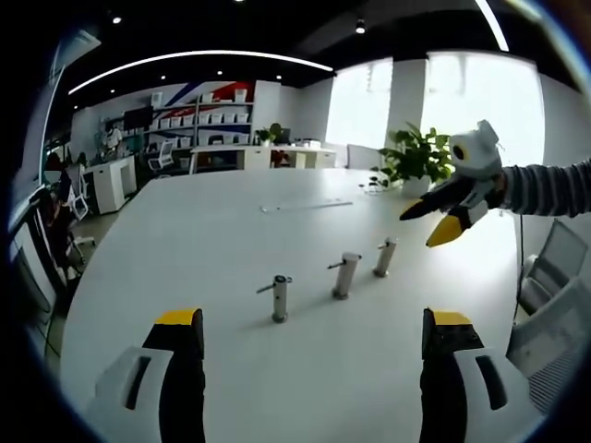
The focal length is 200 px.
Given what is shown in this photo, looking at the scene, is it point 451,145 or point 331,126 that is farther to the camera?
point 331,126

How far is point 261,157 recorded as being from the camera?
2663mm

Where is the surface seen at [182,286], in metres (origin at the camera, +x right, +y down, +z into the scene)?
(-0.177, 0.086, 0.226)

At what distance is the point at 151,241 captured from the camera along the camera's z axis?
0.304m

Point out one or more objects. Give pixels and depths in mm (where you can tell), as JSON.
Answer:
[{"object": "white table", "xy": [185, 241], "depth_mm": 325}, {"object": "thin wire cotter pin", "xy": [275, 286]}]

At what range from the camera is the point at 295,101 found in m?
4.733

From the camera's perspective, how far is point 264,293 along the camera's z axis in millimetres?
244

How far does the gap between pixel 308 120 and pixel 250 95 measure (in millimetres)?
1727

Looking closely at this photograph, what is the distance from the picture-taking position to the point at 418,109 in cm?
199.5

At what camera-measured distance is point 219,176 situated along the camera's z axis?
32.04 inches

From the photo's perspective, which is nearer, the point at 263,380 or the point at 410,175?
the point at 263,380

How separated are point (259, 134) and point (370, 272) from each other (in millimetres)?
3236

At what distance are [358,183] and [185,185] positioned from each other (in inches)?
31.52

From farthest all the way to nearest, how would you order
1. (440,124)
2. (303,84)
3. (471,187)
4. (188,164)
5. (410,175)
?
(303,84), (188,164), (440,124), (410,175), (471,187)

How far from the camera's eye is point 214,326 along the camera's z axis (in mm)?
183

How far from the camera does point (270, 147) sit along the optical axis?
279.2 centimetres

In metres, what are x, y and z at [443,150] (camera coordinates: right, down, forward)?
(0.606, -0.334, 0.673)

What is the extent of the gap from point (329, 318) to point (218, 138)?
497.2 centimetres
